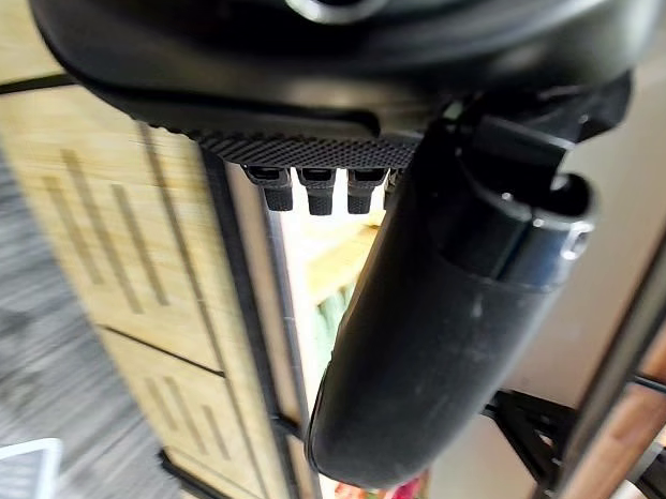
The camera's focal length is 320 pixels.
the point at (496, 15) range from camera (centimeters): 4
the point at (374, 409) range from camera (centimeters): 7
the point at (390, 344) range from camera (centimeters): 6
